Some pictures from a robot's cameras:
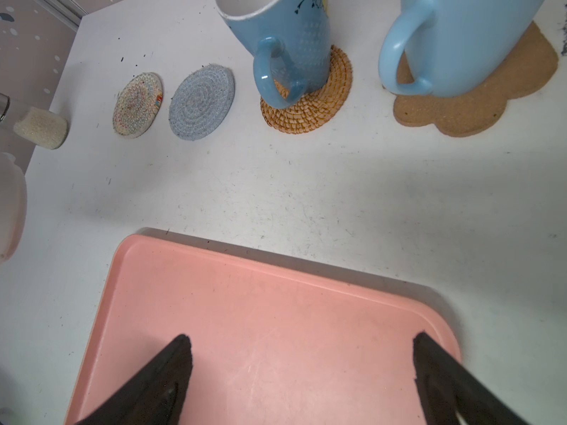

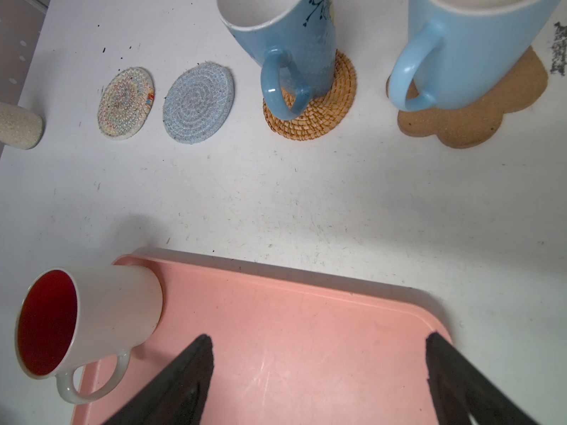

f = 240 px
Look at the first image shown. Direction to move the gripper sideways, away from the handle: left.
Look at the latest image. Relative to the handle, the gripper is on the right.
